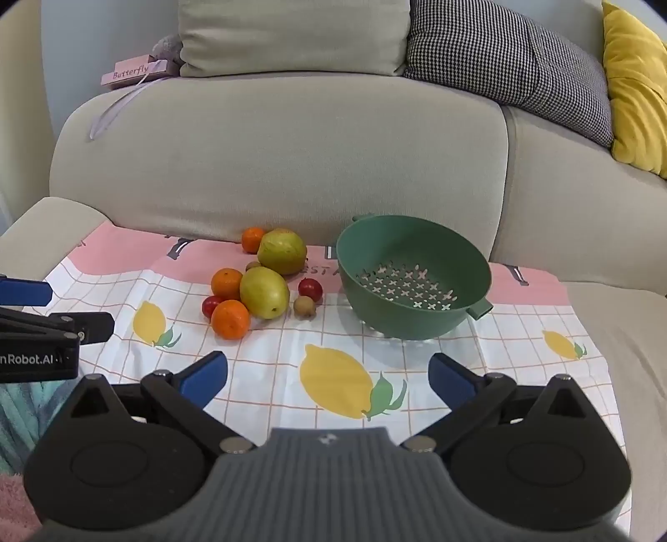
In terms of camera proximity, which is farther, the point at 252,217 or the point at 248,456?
the point at 252,217

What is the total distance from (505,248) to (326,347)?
37.8cm

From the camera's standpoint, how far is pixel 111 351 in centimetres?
30.7

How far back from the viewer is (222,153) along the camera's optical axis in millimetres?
455

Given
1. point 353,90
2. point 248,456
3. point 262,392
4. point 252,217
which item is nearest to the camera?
point 248,456

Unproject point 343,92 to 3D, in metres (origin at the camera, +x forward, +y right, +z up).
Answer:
(0.425, 0.020, 0.295)

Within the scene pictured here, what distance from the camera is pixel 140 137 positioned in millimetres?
445

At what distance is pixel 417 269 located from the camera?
0.46 meters

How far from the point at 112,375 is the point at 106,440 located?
1.068ft

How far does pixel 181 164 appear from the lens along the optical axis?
462 mm

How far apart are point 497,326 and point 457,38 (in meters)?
0.48

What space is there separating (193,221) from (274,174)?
0.551 ft

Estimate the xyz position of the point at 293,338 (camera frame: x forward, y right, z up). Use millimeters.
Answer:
(358, -43, -66)

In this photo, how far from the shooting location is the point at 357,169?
1.510 ft

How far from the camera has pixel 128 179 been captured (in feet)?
1.56

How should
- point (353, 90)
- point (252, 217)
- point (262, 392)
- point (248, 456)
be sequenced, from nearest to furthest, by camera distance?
point (248, 456)
point (262, 392)
point (353, 90)
point (252, 217)

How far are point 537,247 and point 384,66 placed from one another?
42.6 cm

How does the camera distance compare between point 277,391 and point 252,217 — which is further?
point 252,217

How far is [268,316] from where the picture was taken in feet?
1.18

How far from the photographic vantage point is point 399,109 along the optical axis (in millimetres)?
429

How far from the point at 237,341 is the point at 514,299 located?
1.321ft

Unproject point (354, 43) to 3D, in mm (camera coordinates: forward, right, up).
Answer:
(406, 38, 391)

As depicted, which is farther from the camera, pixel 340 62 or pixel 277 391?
pixel 340 62
